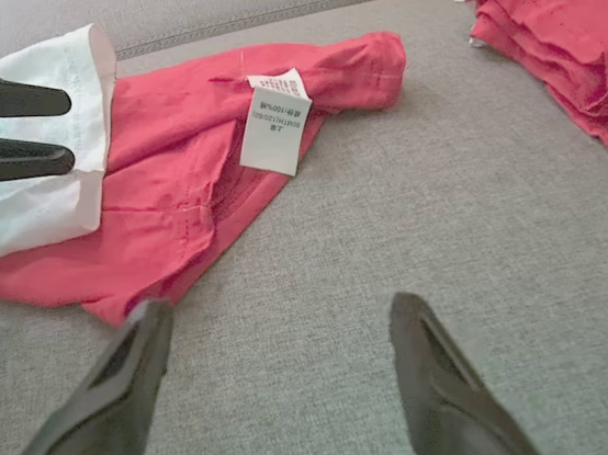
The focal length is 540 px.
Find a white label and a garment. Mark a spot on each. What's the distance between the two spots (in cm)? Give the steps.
White label: at (278, 114), depth ~ 23.1 cm
Garment: at (186, 198), depth ~ 20.9 cm
Difference in the image plane ~ 5.3 cm
Depth difference = 23.1 - 20.9 = 2.2 cm
Distance = sqrt(difference in the image plane**2 + depth difference**2) = sqrt(5.3**2 + 2.2**2) = 5.7 cm
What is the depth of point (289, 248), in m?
0.206
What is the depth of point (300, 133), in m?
0.234
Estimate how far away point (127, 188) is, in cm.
22.4
